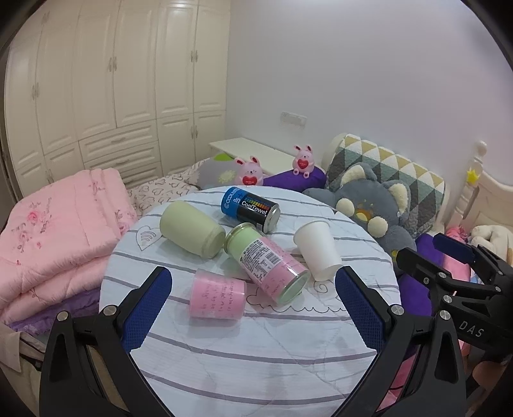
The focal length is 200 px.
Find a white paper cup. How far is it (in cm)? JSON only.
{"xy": [317, 250], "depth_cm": 29.3}
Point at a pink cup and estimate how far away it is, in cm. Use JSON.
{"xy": [216, 298], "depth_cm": 21.6}
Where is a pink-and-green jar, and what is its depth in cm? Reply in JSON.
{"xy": [269, 268], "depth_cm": 25.0}
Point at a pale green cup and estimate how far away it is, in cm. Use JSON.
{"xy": [192, 229], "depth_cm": 30.6}
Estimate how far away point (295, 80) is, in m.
1.189
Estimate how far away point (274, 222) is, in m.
0.390
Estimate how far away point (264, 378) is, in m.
0.169
